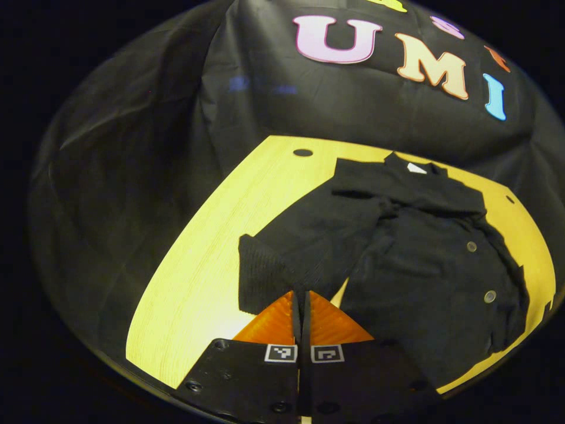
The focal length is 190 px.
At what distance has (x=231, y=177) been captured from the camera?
365 mm

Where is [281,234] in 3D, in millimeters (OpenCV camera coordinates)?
(-1, 32, 233)

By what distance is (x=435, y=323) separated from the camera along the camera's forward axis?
0.11 meters

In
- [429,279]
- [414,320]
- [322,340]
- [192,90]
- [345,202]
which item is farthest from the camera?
[192,90]

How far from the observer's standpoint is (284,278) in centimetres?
17.6

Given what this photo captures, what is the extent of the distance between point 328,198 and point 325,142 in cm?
32.2

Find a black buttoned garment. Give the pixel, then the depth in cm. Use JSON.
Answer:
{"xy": [428, 259], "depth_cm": 18.2}

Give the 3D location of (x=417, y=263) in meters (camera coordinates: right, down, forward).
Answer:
(0.168, 0.075, 0.181)

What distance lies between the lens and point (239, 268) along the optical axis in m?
0.20

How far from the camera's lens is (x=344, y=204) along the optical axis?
269mm

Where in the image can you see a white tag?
[416, 168]

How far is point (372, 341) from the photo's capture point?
5.9cm

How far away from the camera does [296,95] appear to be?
53.7 centimetres

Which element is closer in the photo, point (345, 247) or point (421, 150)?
point (345, 247)

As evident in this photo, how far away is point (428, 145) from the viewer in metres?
0.51

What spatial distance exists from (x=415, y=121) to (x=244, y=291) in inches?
29.66

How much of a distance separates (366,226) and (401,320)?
0.471 feet

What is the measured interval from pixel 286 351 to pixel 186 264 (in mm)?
191

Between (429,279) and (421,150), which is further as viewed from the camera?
(421,150)

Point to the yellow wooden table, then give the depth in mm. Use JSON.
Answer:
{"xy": [205, 282], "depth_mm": 187}
